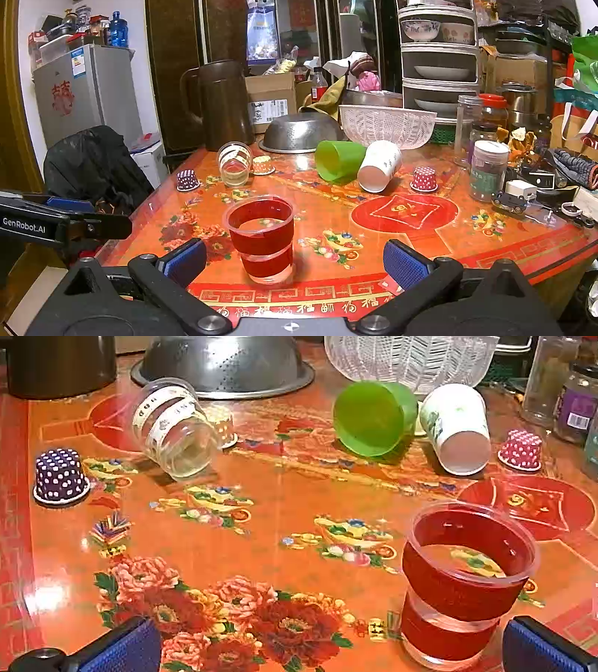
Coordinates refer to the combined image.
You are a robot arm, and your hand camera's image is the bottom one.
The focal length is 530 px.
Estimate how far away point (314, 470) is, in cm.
48.1
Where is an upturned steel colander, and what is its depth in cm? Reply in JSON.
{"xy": [224, 355], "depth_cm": 62.5}
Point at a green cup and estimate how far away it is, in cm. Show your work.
Location: (375, 416)
Edges: (333, 418), (415, 421)
Size in the image = √((415 − 333)² + (421 − 418)²) = 82 px
Physical size ≈ 8.0 cm
Distance = focal length × physical size / size in the image = 530 × 8.0 / 82 = 51.7 cm
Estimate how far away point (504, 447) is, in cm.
53.7
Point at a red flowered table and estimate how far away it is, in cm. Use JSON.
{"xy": [259, 564], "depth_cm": 35.5}
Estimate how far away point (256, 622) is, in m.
0.308
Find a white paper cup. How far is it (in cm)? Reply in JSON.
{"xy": [456, 437], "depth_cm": 47.4}
